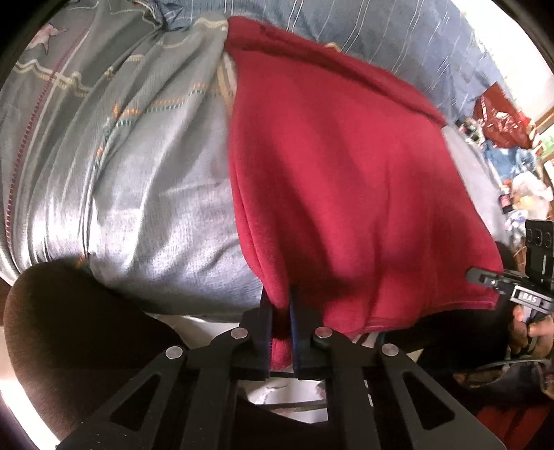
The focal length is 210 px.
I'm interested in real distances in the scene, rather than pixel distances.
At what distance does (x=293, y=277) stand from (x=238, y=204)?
5.0 centimetres

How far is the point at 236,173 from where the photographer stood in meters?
0.114

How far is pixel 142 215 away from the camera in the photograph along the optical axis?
0.360 ft

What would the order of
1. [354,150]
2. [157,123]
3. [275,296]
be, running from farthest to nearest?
[354,150], [157,123], [275,296]

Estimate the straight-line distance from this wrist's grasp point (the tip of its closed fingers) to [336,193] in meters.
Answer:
0.070

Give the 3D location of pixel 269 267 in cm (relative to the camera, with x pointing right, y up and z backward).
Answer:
(-0.2, -1.7, -10.3)

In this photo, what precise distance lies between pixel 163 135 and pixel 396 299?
192mm

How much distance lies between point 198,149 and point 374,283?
0.465 feet

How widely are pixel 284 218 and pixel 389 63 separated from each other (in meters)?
0.524

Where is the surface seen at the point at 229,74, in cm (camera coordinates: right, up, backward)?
(-3.7, 13.0, -14.6)

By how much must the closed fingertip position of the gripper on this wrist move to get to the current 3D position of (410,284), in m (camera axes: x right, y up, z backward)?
(0.100, -0.005, -0.002)

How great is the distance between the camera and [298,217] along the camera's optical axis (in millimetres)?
125

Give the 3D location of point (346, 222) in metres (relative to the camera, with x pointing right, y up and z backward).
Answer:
(0.044, 0.005, -0.128)

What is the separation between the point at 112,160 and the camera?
0.120 meters

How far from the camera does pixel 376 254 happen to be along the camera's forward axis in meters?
0.134

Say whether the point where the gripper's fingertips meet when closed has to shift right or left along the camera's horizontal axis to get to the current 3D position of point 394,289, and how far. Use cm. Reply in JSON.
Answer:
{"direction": "right", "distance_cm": 8.5}

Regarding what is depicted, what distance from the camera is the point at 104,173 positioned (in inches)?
4.60

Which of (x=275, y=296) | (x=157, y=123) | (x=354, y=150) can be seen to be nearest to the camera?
(x=275, y=296)

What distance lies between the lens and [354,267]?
125 millimetres

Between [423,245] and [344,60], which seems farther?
[344,60]

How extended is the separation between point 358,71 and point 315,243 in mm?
209

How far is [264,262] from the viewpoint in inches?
4.05

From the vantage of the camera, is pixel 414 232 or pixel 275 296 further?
pixel 414 232

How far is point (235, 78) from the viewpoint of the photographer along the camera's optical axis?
147 millimetres

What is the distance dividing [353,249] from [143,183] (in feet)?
0.440

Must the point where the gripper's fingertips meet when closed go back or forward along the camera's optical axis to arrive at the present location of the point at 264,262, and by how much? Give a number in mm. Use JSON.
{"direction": "back", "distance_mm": 28}

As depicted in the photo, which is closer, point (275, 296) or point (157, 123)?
point (275, 296)
